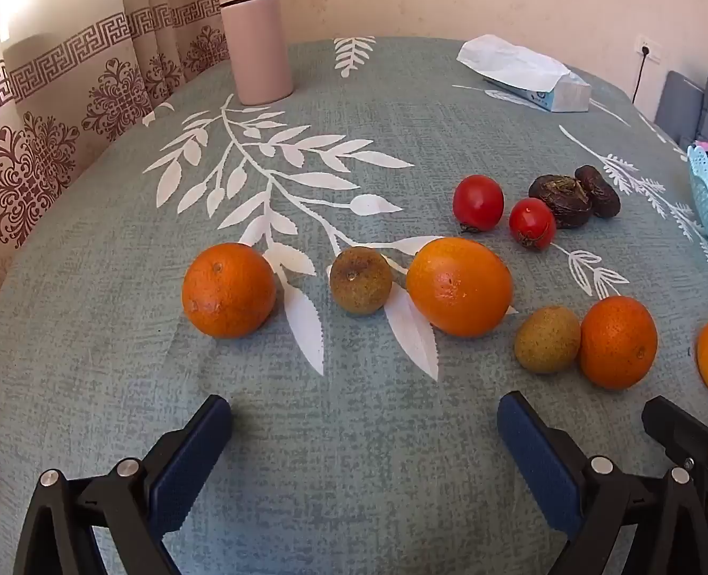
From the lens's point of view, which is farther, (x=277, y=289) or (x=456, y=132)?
(x=456, y=132)

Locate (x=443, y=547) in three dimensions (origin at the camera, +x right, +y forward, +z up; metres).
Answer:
(0.027, 0.075, -0.080)

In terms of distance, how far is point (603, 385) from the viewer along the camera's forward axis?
97 millimetres

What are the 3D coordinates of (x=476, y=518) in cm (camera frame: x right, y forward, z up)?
(3.9, 8.0, -7.3)

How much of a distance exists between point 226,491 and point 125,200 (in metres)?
0.213

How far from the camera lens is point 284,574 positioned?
71mm

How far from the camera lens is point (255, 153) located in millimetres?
227

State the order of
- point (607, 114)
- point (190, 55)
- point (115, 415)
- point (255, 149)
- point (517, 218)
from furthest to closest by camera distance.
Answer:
1. point (190, 55)
2. point (607, 114)
3. point (255, 149)
4. point (517, 218)
5. point (115, 415)

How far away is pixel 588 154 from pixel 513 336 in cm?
22.9

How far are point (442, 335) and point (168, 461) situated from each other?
10.7 cm

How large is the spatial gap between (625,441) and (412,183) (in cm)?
18.0

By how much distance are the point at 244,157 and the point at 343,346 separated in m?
0.175

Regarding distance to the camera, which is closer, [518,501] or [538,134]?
[518,501]

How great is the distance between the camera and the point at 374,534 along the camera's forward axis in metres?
0.080

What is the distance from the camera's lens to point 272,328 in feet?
0.437

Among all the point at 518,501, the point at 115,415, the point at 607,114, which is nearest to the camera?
the point at 518,501

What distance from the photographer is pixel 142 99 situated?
0.354 metres

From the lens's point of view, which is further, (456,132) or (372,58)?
(372,58)

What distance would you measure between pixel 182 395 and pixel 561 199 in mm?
214

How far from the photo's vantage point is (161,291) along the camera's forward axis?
0.487 feet

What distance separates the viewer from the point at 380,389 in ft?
0.372

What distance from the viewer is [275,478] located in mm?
93

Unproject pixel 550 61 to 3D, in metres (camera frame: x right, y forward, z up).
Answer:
(0.212, 0.248, 0.254)
